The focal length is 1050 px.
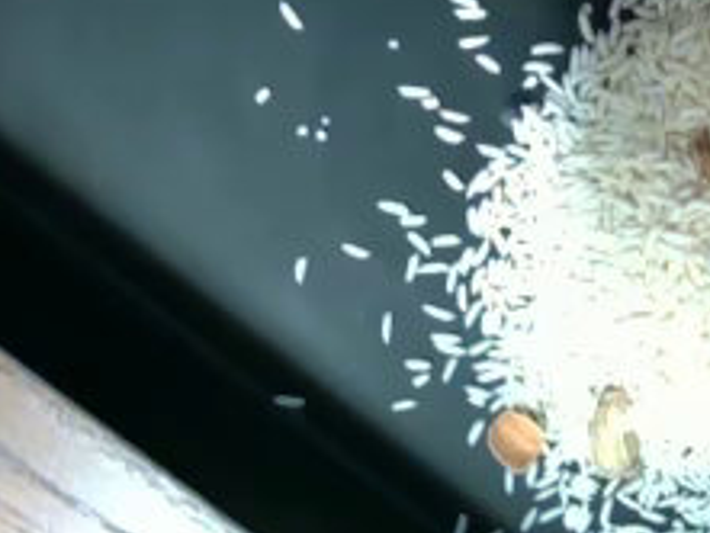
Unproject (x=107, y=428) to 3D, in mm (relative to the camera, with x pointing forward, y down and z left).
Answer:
(201, 30, 43)

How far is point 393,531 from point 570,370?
54mm

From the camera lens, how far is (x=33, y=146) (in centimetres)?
23.9

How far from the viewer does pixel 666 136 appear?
0.701 feet

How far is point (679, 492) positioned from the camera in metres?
0.23

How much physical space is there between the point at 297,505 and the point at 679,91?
0.386ft

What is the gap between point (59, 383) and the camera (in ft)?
0.67

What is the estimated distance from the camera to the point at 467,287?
9.01 inches

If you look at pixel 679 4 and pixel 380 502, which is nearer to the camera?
pixel 679 4

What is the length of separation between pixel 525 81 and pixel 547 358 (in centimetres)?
6.0

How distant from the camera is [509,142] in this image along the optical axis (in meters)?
0.22

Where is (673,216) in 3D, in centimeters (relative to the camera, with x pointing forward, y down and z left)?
(21.5, -1.1, -6.8)

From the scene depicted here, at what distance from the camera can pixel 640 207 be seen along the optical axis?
0.22m

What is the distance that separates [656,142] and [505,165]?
0.03 metres

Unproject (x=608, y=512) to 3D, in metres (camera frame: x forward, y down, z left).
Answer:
(0.233, 0.057, -0.058)

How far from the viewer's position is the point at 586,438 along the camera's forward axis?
0.23 m

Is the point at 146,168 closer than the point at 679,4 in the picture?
No

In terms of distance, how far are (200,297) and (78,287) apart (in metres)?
0.03

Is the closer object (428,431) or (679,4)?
(679,4)

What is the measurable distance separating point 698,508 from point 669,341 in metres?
0.04

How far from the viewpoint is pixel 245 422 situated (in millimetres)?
235
